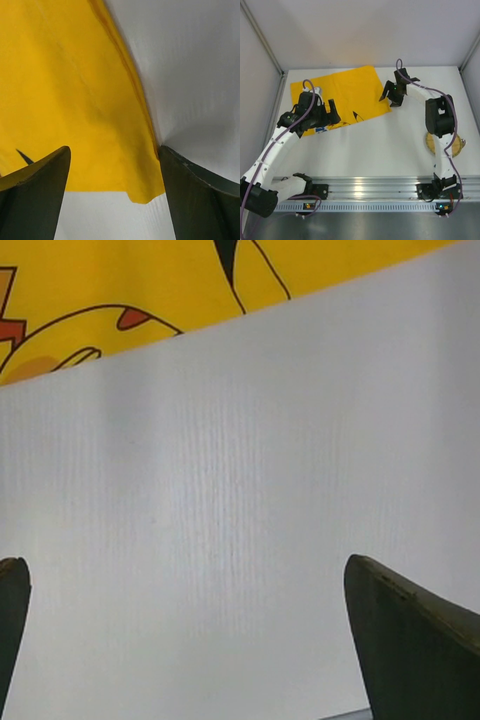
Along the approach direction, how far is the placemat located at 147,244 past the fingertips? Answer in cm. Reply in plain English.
I'd say 22.9 centimeters.
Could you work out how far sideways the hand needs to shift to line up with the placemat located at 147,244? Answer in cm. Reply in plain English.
Best guess: 2.2 centimeters to the left.
